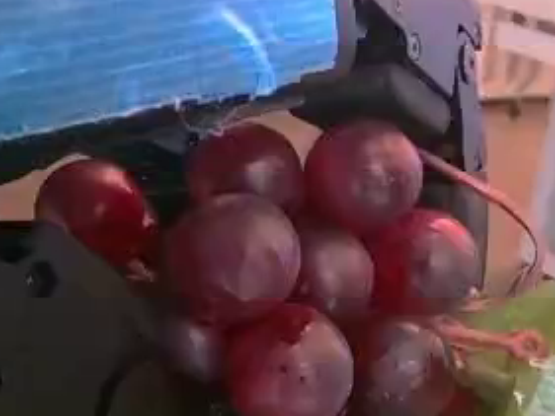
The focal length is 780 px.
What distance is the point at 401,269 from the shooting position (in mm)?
110

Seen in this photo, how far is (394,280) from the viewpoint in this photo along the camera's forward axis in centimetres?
11.1

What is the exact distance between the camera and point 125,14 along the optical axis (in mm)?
69

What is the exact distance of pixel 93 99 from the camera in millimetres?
68

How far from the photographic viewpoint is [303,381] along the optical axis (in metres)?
0.093

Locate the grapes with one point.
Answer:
(291, 316)

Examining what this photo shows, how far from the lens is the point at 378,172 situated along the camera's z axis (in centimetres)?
10.9
